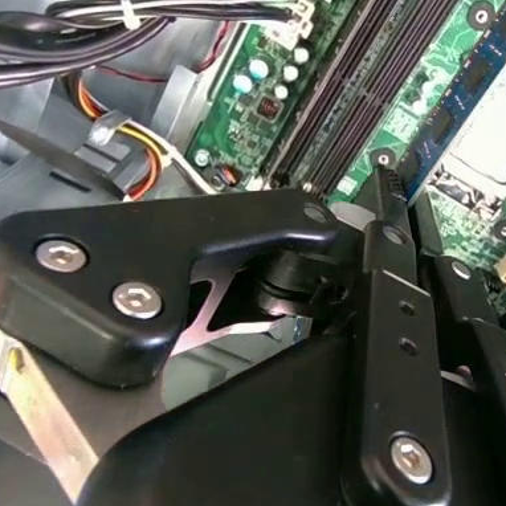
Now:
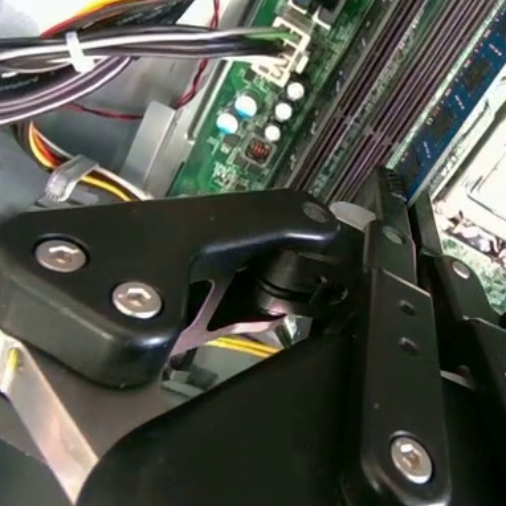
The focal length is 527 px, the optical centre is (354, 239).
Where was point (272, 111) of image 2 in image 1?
[280, 74]
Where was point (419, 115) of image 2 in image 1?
[405, 80]
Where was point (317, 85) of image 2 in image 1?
[319, 52]
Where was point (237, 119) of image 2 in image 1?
[251, 81]
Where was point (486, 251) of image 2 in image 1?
[465, 202]
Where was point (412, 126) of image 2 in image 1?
[399, 89]
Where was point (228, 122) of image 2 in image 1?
[243, 83]
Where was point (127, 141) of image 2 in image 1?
[154, 100]
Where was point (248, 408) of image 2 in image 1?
on the gripper
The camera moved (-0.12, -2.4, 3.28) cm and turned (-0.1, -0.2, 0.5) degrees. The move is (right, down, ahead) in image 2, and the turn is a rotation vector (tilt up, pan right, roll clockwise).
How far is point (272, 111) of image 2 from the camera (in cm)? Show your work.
Match in image 1: (280, 74)
Lens distortion: small
With the camera's turn undone = (280, 74) rotated by (0.1, 0.2, -0.5) degrees = (280, 74)
Disparity in y = 74 - 111 = -37 px
Pixels from centre = 74 - 239 = -165 px
Depth = (focal length × move down - pixels from centre × move ahead) / disparity = (527 × (-2.4) - (-165) × 3.28) / (-37) = (-1264.8 - (-541.2)) / (-37) = -723.6 / (-37) = 19.6 cm
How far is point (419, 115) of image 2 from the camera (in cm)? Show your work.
Match in image 1: (405, 80)
Lens distortion: small
With the camera's turn undone = (405, 80) rotated by (0.1, 0.2, -0.5) degrees = (405, 78)
Disparity in y = 78 - 115 = -37 px
Pixels from centre = 78 - 239 = -161 px
Depth = (focal length × move down - pixels from centre × move ahead) / disparity = (527 × (-2.4) - (-161) × 3.28) / (-37) = (-1264.8 - (-528.08)) / (-37) = -736.72 / (-37) = 19.9 cm
